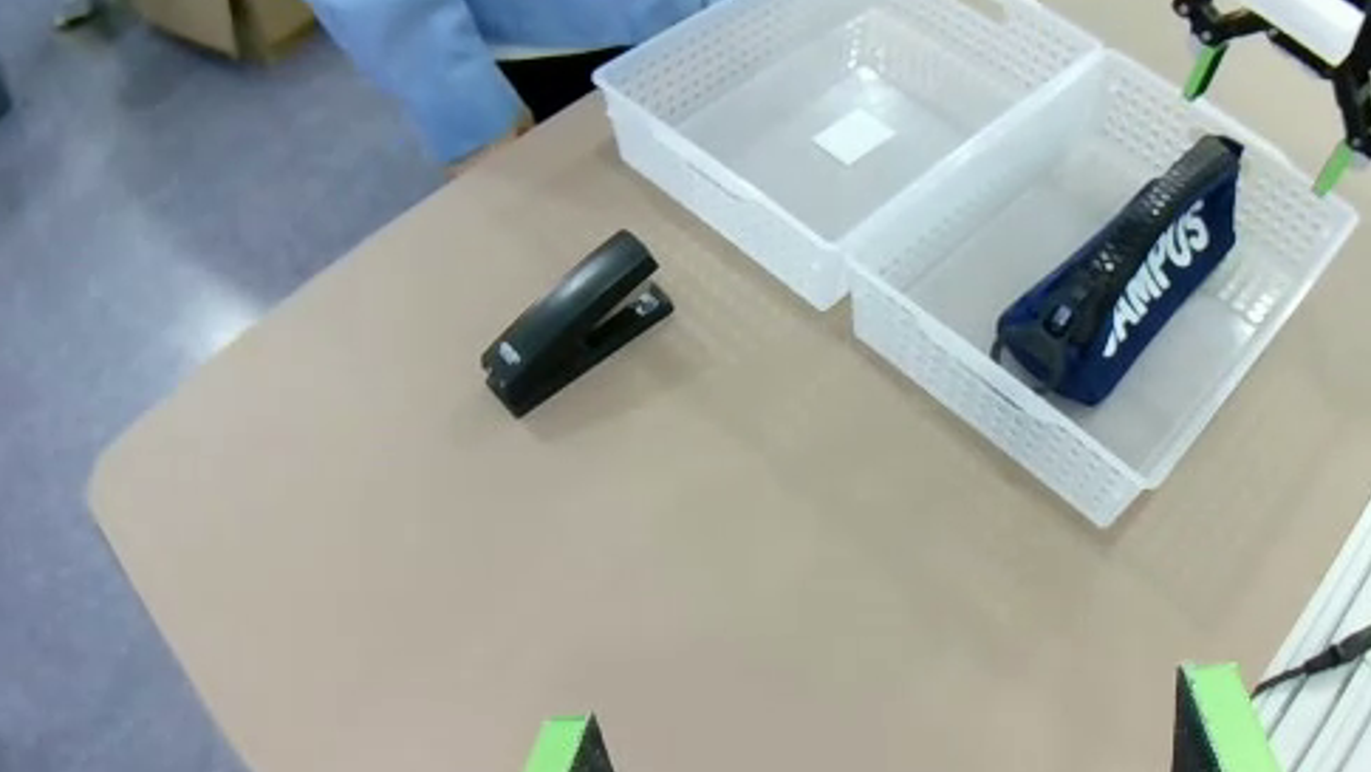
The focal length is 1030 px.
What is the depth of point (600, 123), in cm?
70.4
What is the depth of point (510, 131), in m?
0.704
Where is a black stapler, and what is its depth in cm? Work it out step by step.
Position in the image: (606, 298)
Endpoints: (490, 388), (655, 264)
Apparent size = √((655 - 490)² + (388 - 264)²) = 206 px
Real size ≈ 11.7 cm
Depth = focal length · real size / apparent size = 1030 · 11.7 / 206 = 58.5 cm
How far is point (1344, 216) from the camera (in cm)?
61.5
